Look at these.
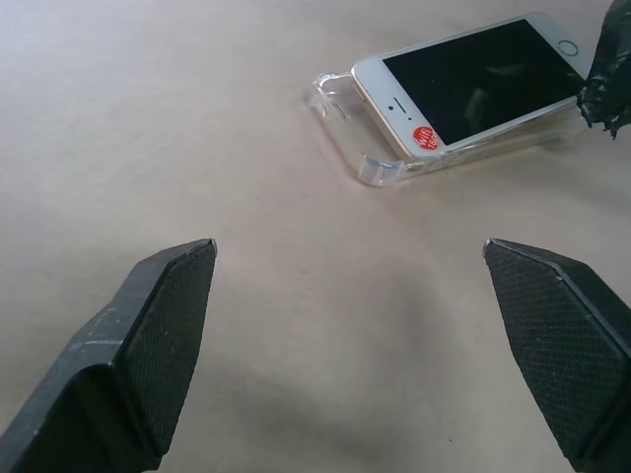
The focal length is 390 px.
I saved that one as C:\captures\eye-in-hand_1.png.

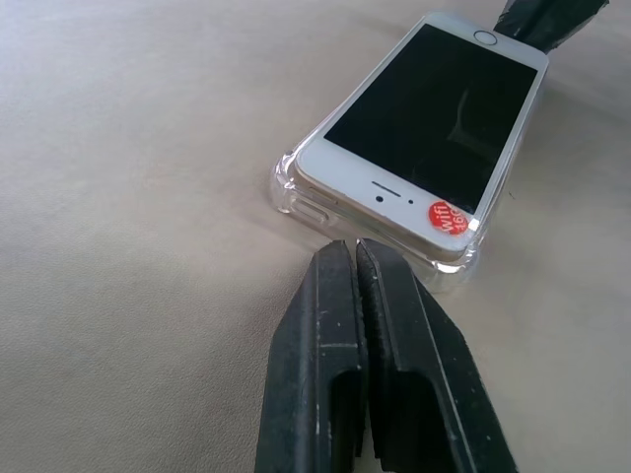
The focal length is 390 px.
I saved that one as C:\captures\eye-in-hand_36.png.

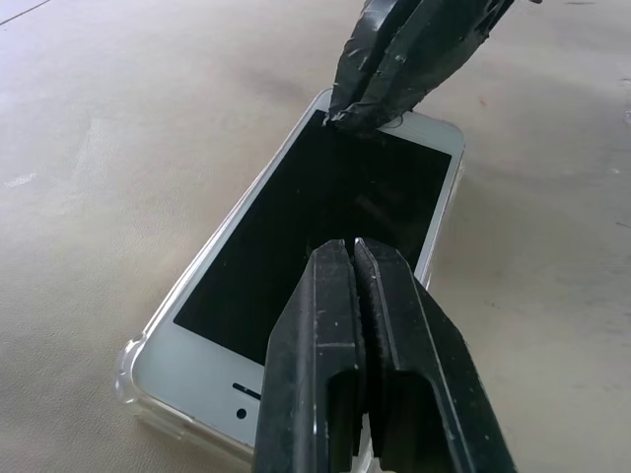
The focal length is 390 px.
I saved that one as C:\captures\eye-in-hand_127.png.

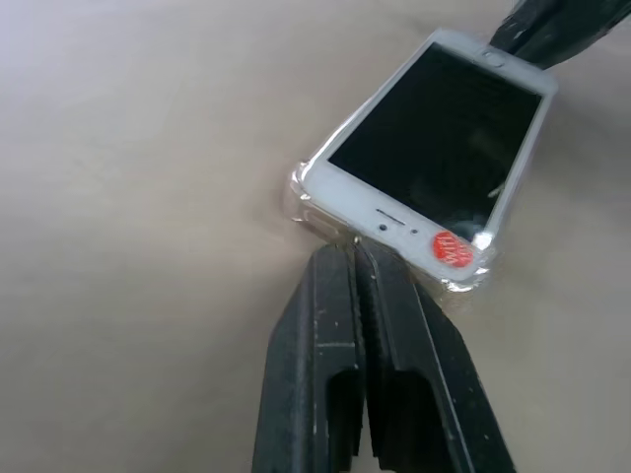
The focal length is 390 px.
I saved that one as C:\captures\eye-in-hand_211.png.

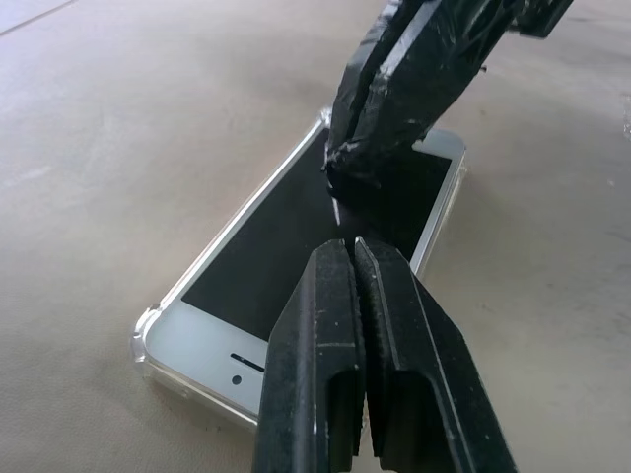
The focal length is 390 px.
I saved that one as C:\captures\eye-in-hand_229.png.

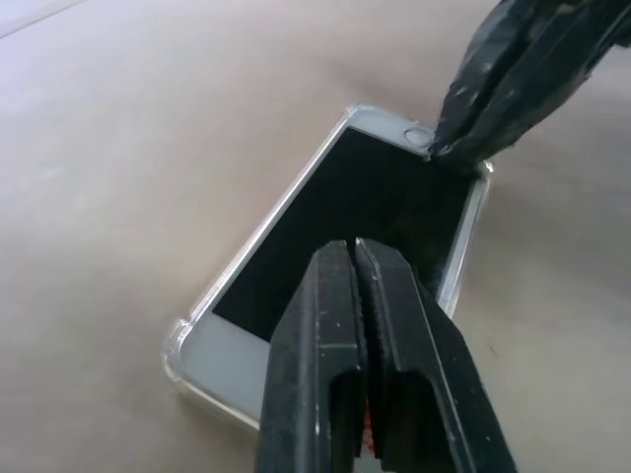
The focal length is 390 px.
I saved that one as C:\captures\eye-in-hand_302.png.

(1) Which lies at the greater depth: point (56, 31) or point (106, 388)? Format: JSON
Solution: {"value": "point (56, 31)"}
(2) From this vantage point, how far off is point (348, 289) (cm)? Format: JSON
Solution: {"value_cm": 7}
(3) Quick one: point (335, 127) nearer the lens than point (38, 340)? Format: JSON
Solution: {"value": false}
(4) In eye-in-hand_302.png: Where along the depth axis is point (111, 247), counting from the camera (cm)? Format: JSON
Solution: {"value_cm": 11}
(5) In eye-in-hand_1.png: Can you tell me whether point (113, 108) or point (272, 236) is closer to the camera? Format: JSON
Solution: {"value": "point (272, 236)"}
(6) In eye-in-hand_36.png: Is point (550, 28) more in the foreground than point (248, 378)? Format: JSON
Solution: {"value": false}
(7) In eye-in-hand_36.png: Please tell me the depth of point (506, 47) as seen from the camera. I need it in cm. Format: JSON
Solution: {"value_cm": 15}
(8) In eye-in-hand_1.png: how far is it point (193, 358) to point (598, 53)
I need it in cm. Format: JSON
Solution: {"value_cm": 17}
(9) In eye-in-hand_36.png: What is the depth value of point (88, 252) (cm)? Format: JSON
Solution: {"value_cm": 10}
